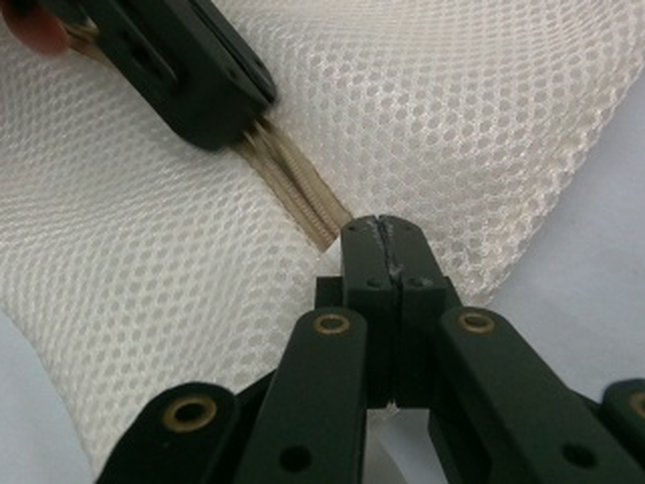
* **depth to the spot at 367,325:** 7.5 centimetres
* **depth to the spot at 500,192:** 9.3 centimetres
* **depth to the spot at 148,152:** 12.9 centimetres
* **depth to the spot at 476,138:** 9.4 centimetres
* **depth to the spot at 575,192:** 11.4 centimetres
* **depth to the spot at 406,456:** 9.0 centimetres
